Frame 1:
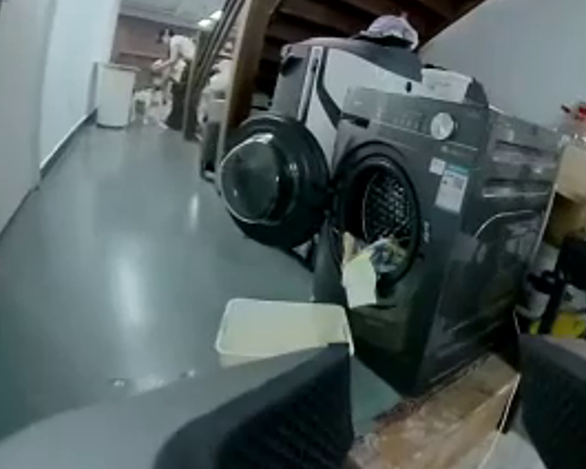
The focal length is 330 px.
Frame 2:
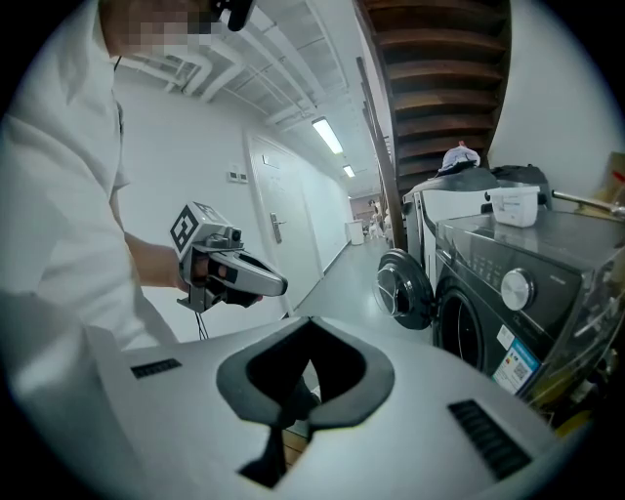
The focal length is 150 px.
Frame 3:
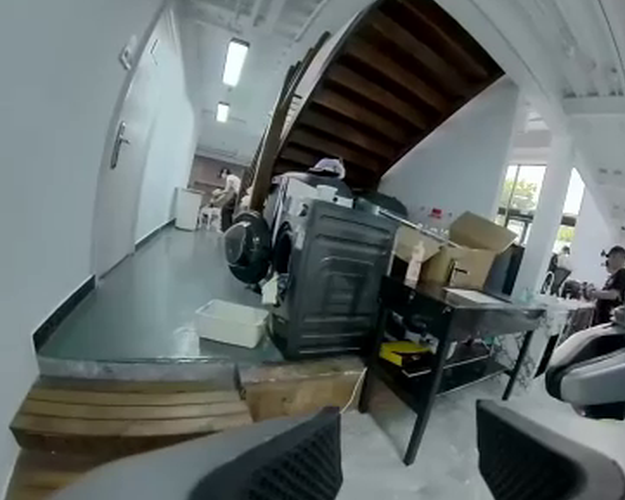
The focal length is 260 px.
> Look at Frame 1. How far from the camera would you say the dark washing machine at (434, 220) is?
About 29.8 in from the camera.
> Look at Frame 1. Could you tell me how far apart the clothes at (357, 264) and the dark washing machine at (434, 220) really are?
Roughly 11.4 in in a straight line.
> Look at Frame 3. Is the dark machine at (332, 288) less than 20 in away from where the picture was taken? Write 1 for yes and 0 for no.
0
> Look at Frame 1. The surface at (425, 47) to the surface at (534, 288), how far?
Around 89.2 in, point to point.
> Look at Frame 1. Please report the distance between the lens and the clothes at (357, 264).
Roughly 38.3 in.
